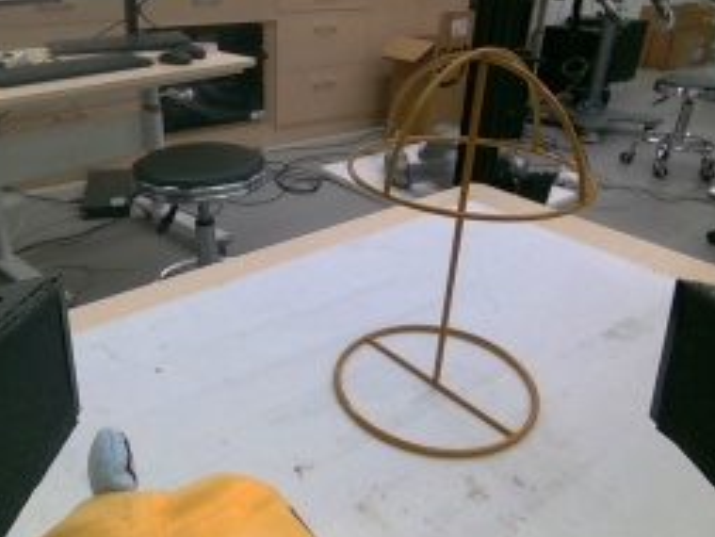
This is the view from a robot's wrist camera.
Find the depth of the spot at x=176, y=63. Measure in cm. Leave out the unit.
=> 166.5
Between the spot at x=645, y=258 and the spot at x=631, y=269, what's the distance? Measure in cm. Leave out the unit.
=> 5.3
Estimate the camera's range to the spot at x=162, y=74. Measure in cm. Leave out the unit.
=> 155.8
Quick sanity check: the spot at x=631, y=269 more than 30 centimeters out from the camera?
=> yep
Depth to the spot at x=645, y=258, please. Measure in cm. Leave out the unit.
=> 74.7
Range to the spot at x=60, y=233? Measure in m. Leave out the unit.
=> 2.117
